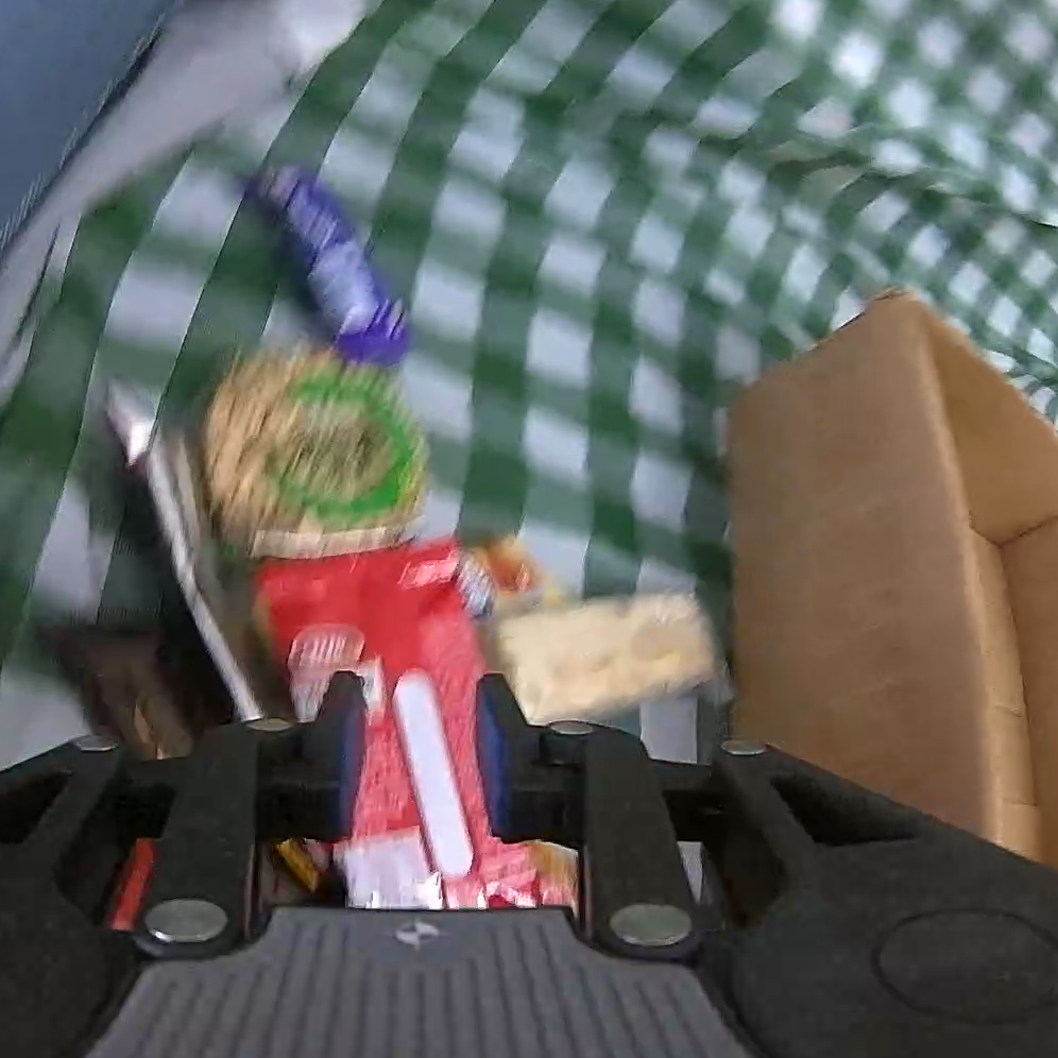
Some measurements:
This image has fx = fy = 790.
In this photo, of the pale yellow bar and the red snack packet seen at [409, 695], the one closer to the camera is the red snack packet.
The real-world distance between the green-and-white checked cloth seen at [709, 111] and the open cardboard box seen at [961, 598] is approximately 35.1 centimetres.
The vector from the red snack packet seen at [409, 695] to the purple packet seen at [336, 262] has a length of 16.7 centimetres.
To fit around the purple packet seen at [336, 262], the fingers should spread 2.7 centimetres.
